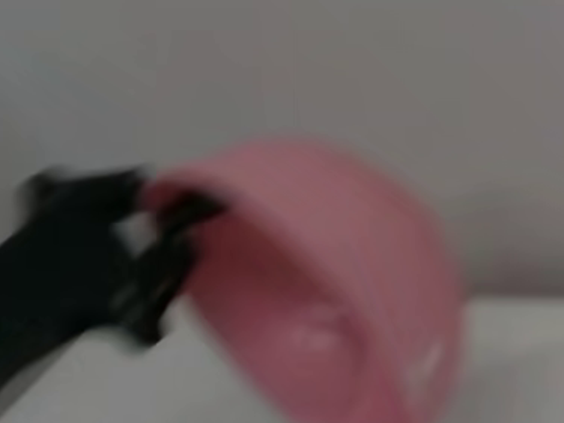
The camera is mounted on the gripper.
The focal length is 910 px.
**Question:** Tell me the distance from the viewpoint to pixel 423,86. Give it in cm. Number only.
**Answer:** 51.0

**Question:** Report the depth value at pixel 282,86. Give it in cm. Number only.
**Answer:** 57.7

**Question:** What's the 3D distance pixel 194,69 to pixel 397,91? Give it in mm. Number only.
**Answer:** 154

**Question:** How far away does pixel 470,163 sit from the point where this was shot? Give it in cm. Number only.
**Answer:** 53.8

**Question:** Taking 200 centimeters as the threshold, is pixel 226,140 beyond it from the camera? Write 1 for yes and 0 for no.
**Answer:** 0

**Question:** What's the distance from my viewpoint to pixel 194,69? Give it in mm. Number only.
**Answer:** 612

